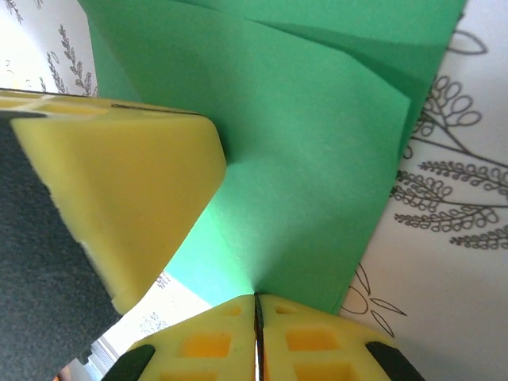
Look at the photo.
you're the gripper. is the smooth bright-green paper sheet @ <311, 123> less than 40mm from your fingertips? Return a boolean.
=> false
